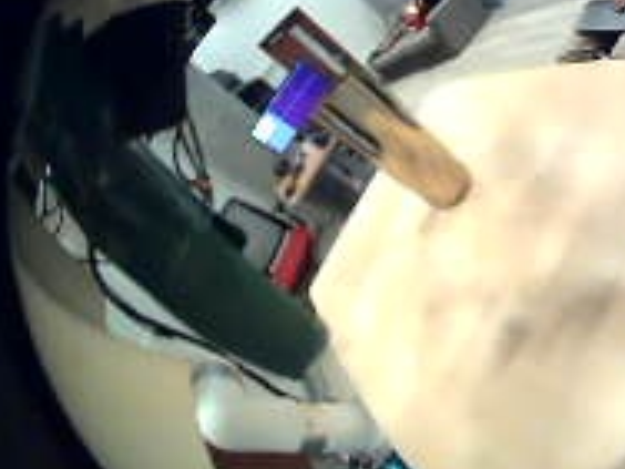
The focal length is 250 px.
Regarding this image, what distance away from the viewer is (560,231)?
0.653 ft

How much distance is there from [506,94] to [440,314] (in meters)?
0.47

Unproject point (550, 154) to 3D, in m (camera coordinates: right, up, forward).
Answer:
(0.331, 0.111, 0.232)

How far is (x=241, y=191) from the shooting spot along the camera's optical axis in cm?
265.6

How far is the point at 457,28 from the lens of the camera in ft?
5.81

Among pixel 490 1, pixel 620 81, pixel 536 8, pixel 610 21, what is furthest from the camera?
pixel 490 1

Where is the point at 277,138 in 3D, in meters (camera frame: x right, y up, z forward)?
(-0.318, 0.732, 2.044)

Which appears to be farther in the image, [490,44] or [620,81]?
[490,44]

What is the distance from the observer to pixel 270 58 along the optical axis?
11.137 ft

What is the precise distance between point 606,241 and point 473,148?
32.0cm

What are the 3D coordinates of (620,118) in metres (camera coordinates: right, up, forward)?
(0.388, 0.150, 0.127)

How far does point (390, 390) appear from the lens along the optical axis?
383 mm

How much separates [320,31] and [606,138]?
4.18 m

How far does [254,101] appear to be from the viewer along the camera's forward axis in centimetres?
321.4

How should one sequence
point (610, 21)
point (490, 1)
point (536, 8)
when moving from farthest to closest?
point (490, 1) → point (536, 8) → point (610, 21)

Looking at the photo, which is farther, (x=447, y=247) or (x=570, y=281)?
(x=447, y=247)

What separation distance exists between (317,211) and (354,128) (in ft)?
7.31

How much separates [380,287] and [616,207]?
0.43 metres

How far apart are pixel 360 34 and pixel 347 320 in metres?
4.31

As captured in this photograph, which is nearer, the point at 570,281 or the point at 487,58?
the point at 570,281

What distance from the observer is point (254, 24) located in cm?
311.4

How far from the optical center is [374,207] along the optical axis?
650mm

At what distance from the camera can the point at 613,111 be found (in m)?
0.14
